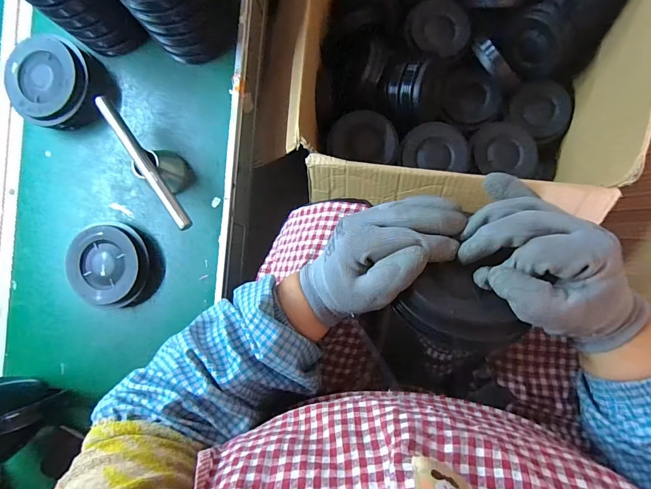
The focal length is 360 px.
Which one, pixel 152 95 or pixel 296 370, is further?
pixel 152 95

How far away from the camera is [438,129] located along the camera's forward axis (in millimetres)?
642

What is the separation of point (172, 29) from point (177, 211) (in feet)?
0.799

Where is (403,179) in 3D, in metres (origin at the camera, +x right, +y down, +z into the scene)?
(0.110, -0.091, 0.515)

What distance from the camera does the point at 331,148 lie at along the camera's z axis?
65.6cm

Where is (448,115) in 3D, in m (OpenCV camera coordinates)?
(0.233, -0.244, 0.698)

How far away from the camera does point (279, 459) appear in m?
0.233

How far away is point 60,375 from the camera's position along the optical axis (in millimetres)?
527

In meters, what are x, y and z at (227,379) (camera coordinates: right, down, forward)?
(-0.078, 0.107, 0.282)

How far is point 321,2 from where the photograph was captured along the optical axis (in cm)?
61.6

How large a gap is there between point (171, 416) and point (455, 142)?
59.0 cm

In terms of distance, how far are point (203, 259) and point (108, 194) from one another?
176 millimetres

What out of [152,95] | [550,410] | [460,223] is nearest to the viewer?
[460,223]

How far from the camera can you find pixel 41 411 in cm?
47.3

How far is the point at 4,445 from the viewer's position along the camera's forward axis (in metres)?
0.434

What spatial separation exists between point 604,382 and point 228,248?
1.434 feet

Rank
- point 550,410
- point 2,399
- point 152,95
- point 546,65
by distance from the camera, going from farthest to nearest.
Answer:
point 546,65 > point 152,95 > point 2,399 > point 550,410

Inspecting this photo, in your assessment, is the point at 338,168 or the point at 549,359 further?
the point at 338,168

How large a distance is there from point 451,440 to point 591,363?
14.0 cm

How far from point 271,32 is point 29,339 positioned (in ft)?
2.205

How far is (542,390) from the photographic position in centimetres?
34.2

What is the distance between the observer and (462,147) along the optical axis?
2.101ft
